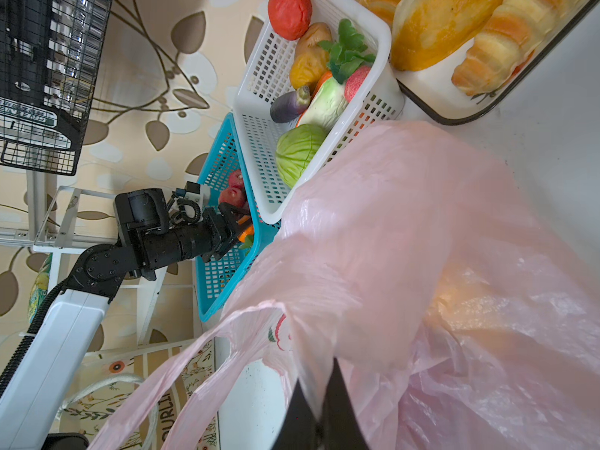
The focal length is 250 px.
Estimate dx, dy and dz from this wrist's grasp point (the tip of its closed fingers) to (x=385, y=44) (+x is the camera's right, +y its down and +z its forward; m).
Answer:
(0.074, -0.206, 0.131)

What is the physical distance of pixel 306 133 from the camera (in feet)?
1.179

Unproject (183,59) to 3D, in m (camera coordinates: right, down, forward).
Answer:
(-0.233, -0.315, 0.525)

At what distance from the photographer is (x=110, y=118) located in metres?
0.590

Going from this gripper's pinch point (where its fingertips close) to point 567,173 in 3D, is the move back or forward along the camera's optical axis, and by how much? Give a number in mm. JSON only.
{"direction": "forward", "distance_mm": 92}

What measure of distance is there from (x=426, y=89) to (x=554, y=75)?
119 mm

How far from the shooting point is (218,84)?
1.893 ft

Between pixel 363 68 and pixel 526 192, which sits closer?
pixel 526 192

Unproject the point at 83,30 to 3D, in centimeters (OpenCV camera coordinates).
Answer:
(-26.8, -22.7, 33.2)

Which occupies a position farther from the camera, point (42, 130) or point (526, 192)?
point (42, 130)

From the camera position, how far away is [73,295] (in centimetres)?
35.3

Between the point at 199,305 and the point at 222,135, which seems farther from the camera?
the point at 222,135

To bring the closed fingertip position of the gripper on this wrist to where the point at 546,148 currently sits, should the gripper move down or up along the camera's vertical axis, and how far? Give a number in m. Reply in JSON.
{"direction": "up", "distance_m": 0.110}

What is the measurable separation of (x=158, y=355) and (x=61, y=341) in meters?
0.357

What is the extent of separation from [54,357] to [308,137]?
41.2 cm

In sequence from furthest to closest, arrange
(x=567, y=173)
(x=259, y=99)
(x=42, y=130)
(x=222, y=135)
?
(x=222, y=135) > (x=259, y=99) > (x=42, y=130) > (x=567, y=173)

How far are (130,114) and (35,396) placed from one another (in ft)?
1.641

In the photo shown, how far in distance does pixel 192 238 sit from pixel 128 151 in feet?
1.235

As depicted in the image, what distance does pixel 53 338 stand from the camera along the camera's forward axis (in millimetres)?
340

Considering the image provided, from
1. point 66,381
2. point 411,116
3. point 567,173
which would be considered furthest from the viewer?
point 66,381

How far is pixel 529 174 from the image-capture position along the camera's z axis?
208mm

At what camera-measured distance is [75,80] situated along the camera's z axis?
14.88 inches

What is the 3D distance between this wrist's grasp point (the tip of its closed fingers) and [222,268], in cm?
53.3

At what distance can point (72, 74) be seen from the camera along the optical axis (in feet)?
1.219

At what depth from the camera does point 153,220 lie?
1.369 ft

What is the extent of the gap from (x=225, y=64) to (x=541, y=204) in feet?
1.934

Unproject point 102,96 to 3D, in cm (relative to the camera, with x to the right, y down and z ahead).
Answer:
(-40.4, -24.9, 54.9)
